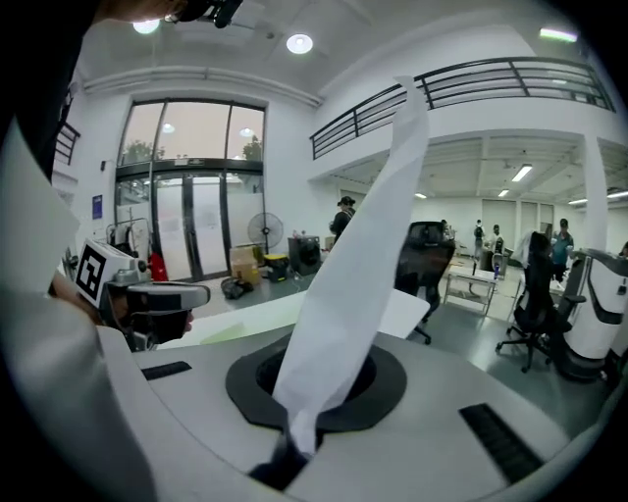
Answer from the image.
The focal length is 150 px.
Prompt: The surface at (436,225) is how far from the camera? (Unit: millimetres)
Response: about 899 millimetres

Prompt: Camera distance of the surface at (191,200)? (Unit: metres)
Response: about 2.473 metres

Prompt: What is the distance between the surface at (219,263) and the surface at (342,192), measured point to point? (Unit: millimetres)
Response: about 4129 millimetres

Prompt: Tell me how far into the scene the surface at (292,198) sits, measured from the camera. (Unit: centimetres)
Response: about 366.0 centimetres

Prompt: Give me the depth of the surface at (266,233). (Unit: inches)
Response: about 123.7 inches

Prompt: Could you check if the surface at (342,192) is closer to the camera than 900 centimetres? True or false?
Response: true

